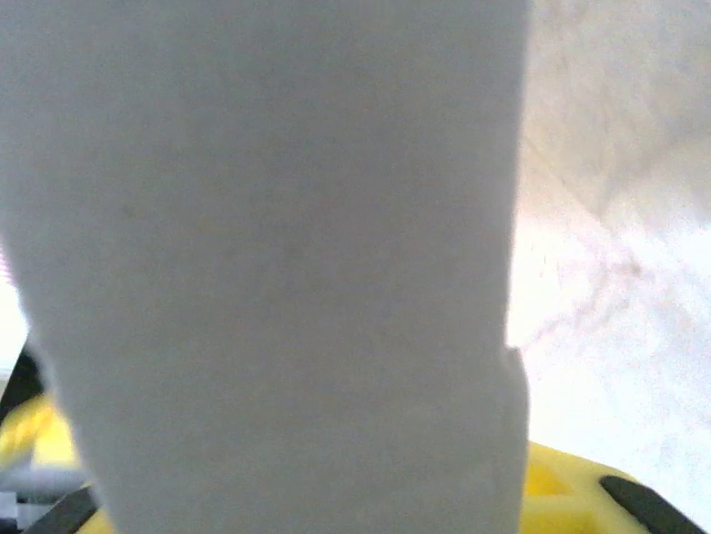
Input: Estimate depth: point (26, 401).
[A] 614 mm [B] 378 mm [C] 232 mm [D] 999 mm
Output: C
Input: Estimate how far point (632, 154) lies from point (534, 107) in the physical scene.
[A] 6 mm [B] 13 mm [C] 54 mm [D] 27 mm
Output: D
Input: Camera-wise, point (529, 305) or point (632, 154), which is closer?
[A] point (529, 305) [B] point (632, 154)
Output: B
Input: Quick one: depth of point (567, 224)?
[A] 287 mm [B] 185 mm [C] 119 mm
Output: C
